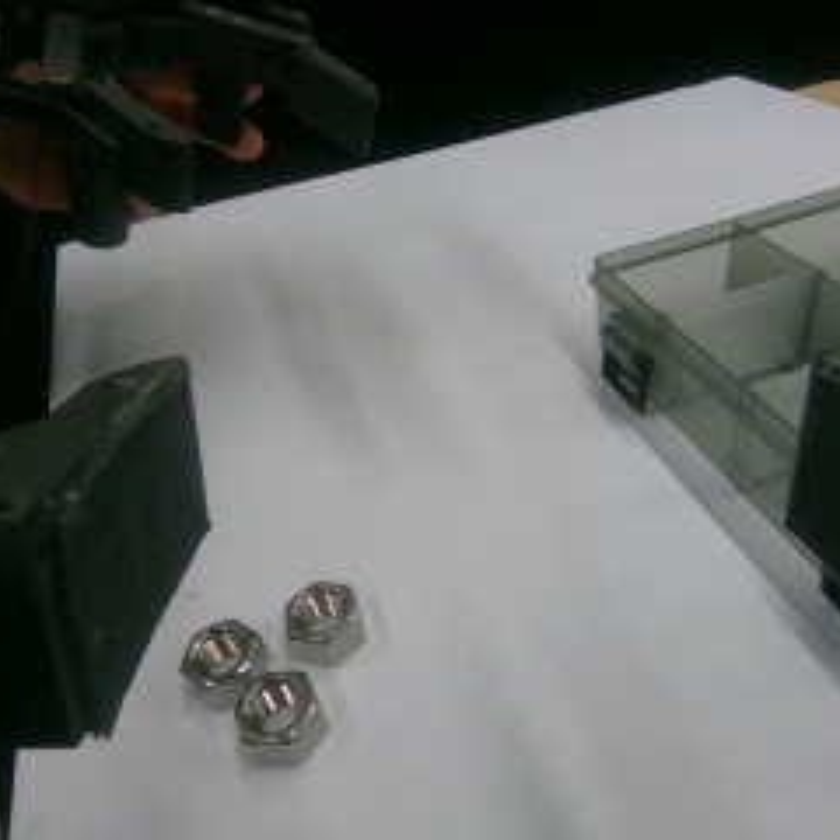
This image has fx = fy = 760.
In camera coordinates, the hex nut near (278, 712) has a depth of 20.5cm.
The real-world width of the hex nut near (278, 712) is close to 2.3cm.
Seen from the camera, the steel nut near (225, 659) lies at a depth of 22.0cm.
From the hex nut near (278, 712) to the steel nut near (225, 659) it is 2.6cm.
